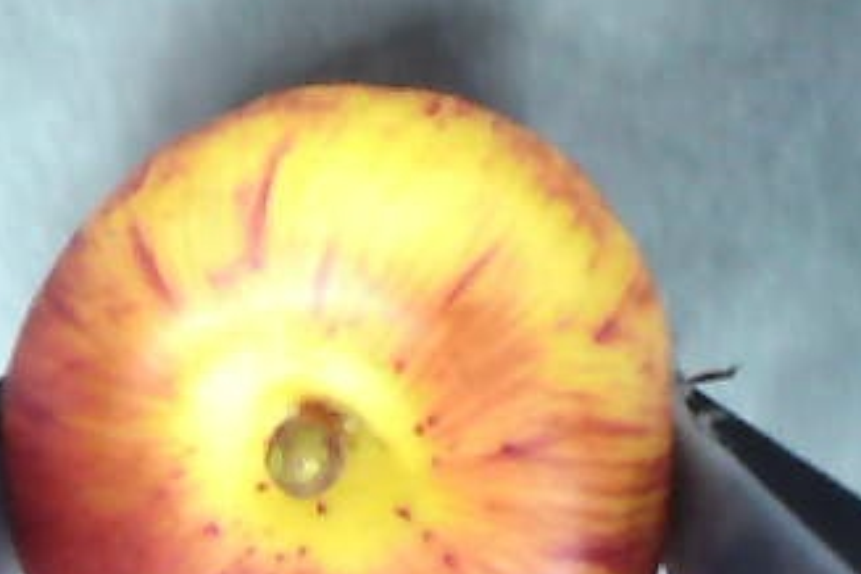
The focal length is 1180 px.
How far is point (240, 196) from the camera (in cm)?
10.5
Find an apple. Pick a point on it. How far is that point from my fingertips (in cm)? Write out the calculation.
Where the fingertips would meet: pixel (346, 409), depth ≈ 13.4 cm
Apple: pixel (335, 422), depth ≈ 10.3 cm
Forward = object depth - fingertip depth = 10.3 - 13.4 = -3.1 cm
Right of the fingertips ≈ -0.1 cm
Down from the fingertips ≈ -0.5 cm
Distance = √(forward² + right² + down²) = √((-3.1)² + (-0.1)² + (-0.5)²) = 3.1 cm
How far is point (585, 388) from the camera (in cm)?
10.2
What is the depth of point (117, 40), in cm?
16.5
